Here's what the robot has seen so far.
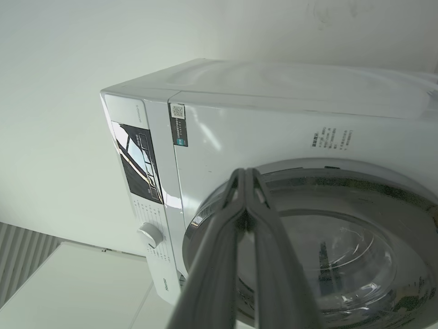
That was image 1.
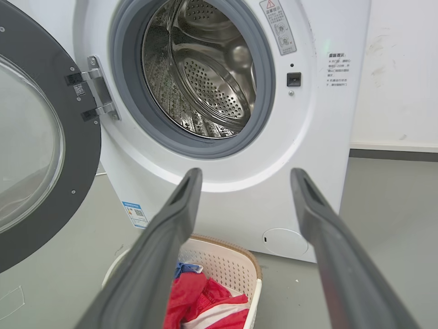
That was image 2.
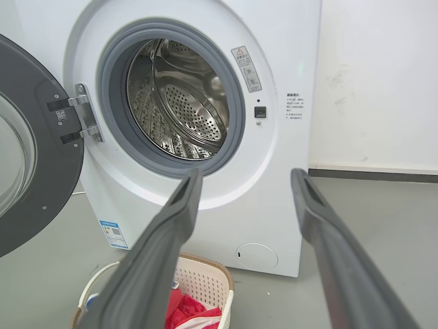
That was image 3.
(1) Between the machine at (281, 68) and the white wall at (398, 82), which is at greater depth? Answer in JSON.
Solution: {"estimate": "white wall"}
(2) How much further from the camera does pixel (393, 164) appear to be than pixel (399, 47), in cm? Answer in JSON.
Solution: {"estimate_cm": 18.9}
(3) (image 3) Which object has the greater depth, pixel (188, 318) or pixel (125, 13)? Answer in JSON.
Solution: {"estimate": "pixel (188, 318)"}
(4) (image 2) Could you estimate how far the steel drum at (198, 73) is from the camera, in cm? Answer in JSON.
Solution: {"estimate_cm": 79.9}
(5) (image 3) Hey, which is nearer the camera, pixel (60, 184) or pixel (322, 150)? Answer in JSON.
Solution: {"estimate": "pixel (60, 184)"}
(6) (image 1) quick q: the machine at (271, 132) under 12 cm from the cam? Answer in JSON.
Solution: {"estimate": false}
